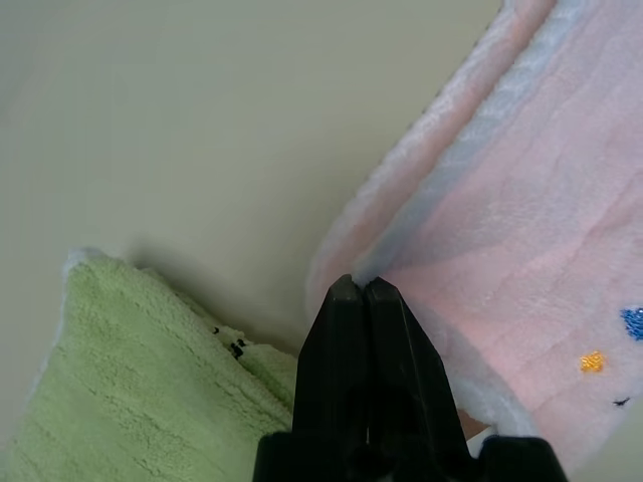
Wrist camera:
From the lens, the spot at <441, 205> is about 0.16 meters away.
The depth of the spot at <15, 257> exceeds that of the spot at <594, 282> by 0.13 meters.
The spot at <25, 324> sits 0.25 meters from the camera.
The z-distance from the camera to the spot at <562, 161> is 0.15 meters.
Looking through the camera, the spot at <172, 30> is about 0.26 meters away.
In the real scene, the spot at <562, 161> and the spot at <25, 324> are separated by 0.30 meters, point to point.
